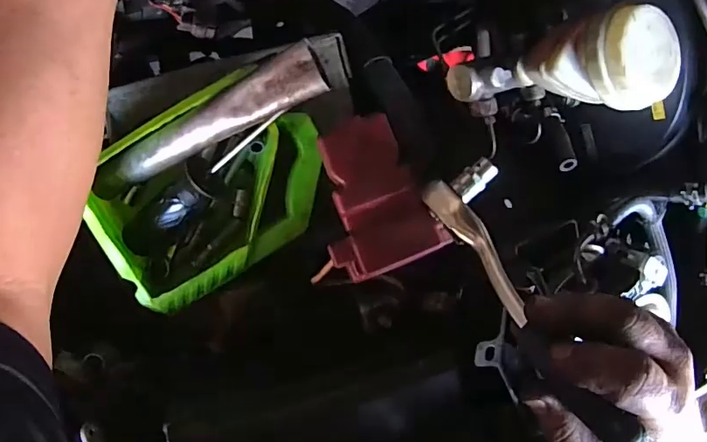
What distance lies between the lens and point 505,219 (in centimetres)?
59.4

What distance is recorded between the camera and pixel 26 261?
22.0 cm

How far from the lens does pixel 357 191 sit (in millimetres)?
337

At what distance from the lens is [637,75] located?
334mm

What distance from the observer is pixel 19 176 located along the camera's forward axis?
0.691 ft

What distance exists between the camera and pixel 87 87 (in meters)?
0.25

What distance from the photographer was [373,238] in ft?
1.11

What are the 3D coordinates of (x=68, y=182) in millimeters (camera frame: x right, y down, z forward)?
(-145, -16, 246)

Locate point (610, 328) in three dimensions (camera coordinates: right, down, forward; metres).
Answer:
(0.117, 0.053, 0.225)

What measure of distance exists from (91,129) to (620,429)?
30.2cm

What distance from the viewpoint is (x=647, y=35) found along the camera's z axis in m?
0.33

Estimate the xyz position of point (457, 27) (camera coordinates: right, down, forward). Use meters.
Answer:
(0.119, -0.216, 0.572)

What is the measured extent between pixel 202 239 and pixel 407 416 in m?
0.26

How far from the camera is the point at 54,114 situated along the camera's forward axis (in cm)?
22.5
